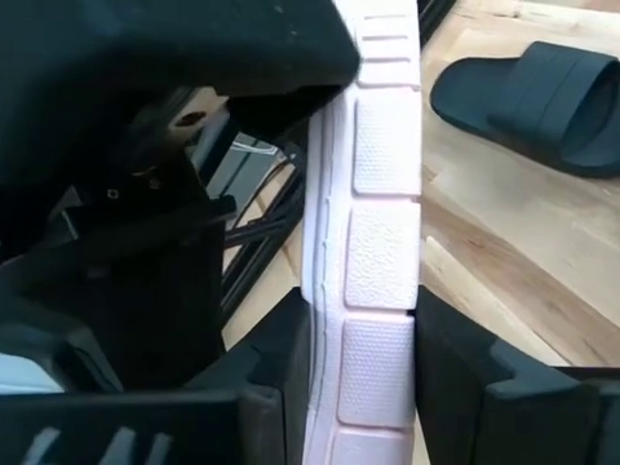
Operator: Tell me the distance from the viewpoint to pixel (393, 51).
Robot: That's 9.8 cm.
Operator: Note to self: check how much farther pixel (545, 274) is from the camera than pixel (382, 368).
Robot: About 25.4 cm.
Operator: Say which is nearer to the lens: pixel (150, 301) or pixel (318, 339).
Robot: Pixel (318, 339).
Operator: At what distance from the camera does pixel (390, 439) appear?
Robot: I'd say 8.8 cm.
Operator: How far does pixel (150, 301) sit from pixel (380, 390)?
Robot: My estimate is 6.8 cm.
